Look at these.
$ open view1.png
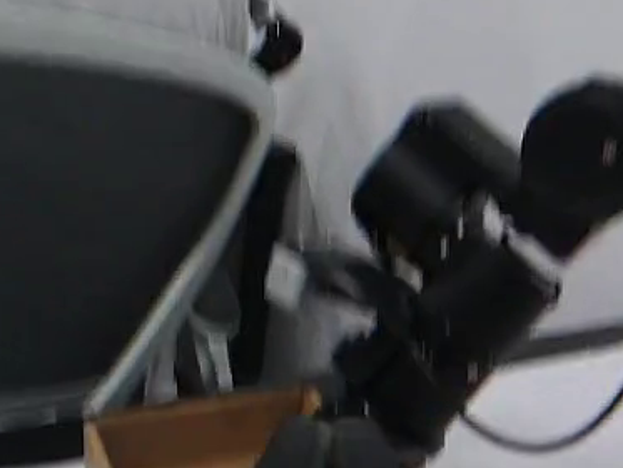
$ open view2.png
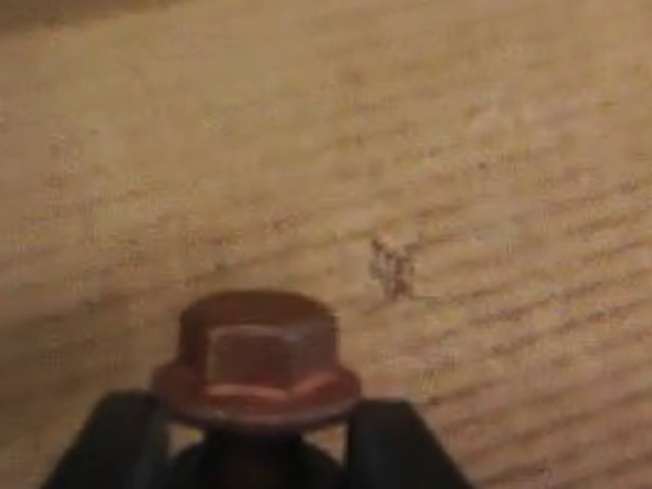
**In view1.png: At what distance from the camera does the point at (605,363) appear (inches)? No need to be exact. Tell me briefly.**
30 inches from the camera.

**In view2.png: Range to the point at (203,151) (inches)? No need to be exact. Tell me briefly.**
It's about 6 inches away.

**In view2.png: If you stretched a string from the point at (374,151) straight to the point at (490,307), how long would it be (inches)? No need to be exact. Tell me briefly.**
Roughly 1 inch in a straight line.

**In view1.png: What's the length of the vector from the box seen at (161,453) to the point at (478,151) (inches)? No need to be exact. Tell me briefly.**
~11 inches

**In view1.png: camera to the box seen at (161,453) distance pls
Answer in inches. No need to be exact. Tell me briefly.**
The box seen at (161,453) sits about 21 inches away.

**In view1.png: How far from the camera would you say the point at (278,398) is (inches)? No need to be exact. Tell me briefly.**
It's about 22 inches away.

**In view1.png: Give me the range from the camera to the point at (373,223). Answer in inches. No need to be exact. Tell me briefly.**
Looks like 17 inches.

